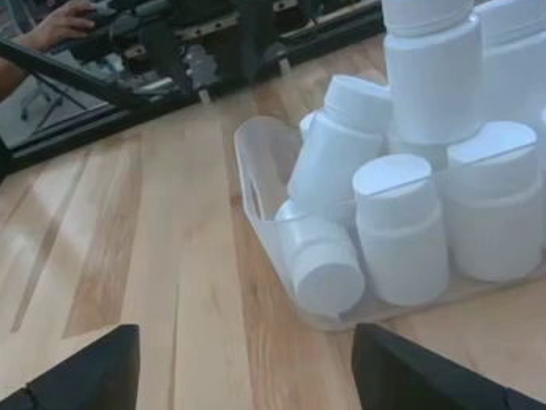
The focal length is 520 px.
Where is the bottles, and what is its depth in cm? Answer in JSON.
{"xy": [450, 190], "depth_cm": 23.4}
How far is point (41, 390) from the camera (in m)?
0.074
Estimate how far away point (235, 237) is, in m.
0.388
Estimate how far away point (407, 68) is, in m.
0.226
